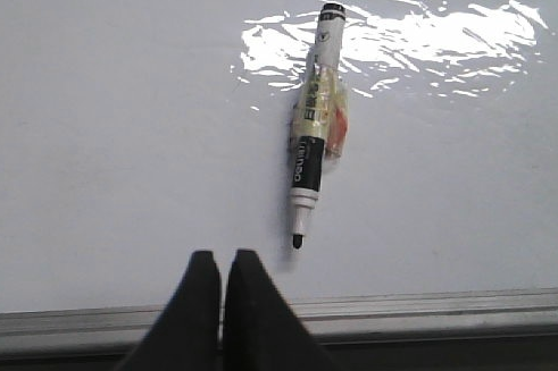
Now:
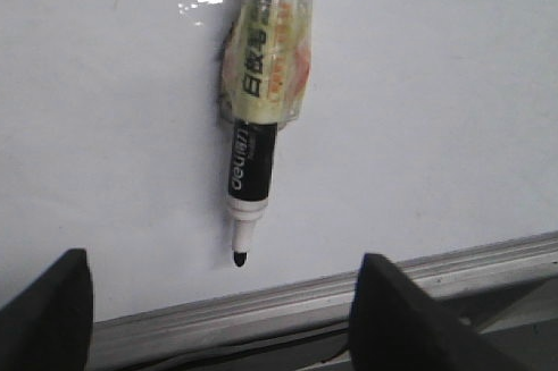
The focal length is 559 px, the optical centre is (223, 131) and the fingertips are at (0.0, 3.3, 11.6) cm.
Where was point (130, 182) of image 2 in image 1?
[226, 193]
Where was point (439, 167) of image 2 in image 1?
[446, 216]
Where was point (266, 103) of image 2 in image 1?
[317, 124]
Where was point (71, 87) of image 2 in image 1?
[199, 130]
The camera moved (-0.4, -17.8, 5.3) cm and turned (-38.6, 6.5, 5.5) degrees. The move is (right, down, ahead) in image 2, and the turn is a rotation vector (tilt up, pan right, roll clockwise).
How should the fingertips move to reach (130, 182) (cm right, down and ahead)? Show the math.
In image 1: (226, 193)
Lens distortion: small
With the camera's turn undone = (226, 193) rotated by (38.6, -6.5, -5.5) degrees = (141, -220)
Shift in y = -220 - 182 = -402 px
Pixels from centre = -220 - 131 = -351 px
Depth = (focal length * move down - pixels from centre * move ahead) / shift = (559 * (-17.8) - (-351) * 5.3) / (-402) = (-9950.2 - (-1860.3)) / (-402) = -8089.9 / (-402) = 20.1 cm
Right of the camera = (x - centre x) * depth / focal length = (130 - 223) * 20.1 / 559 = -3.3 cm
Down from the camera = (y - centre y) * depth / focal length = (182 - 131) * 20.1 / 559 = 1.8 cm
Offset = (right, down, depth) - fingertips = (-3.3, 1.8, 20.1) - (0.0, 3.3, 11.6) = (-3.3, -1.5, 8.5) cm
Between the fingers? no
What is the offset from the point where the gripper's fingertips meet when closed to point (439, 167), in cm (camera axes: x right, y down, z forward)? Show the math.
In image 1: (446, 216)
Lens distortion: small
With the camera's turn undone = (446, 216) rotated by (38.6, -6.5, -5.5) degrees = (389, -209)
Shift in y = -209 - 167 = -376 px
Pixels from centre = -209 - 131 = -340 px
Depth = (focal length * move down - pixels from centre * move ahead) / shift = (559 * (-17.8) - (-340) * 5.3) / (-376) = (-9950.2 - (-1802)) / (-376) = -8148.2 / (-376) = 21.7 cm
Right of the camera = (x - centre x) * depth / focal length = (439 - 223) * 21.7 / 559 = 8.4 cm
Down from the camera = (y - centre y) * depth / focal length = (167 - 131) * 21.7 / 559 = 1.4 cm
Offset = (right, down, depth) - fingertips = (8.4, 1.4, 21.7) - (0.0, 3.3, 11.6) = (8.4, -1.9, 10.1) cm
Between the fingers? no
